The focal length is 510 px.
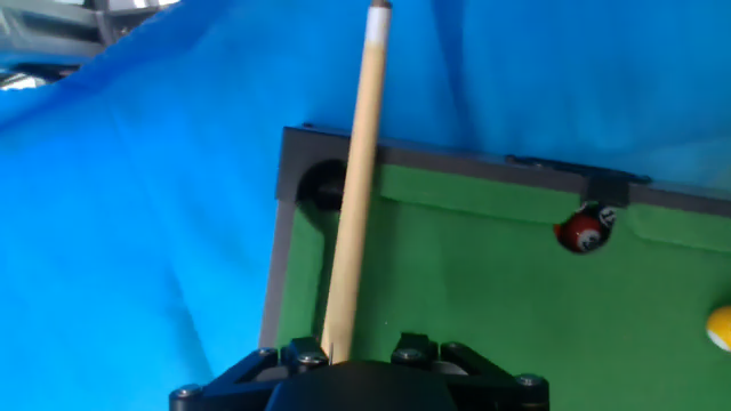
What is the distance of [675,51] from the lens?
0.331 meters

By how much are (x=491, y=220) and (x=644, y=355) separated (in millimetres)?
126

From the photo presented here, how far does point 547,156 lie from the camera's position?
34.3 centimetres

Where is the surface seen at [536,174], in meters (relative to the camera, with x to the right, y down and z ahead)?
(0.089, -0.014, 0.274)

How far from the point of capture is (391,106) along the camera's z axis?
1.099 ft

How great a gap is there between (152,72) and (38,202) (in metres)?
0.117

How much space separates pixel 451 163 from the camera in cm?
27.3

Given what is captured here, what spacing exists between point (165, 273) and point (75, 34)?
162 mm

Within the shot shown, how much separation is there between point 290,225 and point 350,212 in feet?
0.116

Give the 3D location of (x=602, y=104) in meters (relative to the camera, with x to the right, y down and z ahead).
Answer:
(0.152, -0.063, 0.337)

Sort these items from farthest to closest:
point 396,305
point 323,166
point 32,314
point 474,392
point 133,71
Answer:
point 32,314 → point 133,71 → point 396,305 → point 323,166 → point 474,392

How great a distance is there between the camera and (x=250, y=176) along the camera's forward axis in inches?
13.50

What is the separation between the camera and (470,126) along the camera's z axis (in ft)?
1.110

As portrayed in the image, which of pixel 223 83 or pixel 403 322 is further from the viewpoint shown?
pixel 223 83

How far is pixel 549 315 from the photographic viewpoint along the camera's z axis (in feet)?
1.002

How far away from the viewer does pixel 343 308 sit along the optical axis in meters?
0.272

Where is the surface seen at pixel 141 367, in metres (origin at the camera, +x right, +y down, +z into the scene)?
(-0.161, 0.118, 0.367)

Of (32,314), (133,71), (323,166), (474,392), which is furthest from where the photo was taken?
(32,314)

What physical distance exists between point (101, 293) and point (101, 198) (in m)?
0.067

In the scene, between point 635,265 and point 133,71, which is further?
point 133,71

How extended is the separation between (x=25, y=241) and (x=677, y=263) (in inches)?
16.24

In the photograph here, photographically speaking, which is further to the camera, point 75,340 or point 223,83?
point 75,340

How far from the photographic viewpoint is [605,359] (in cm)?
31.1
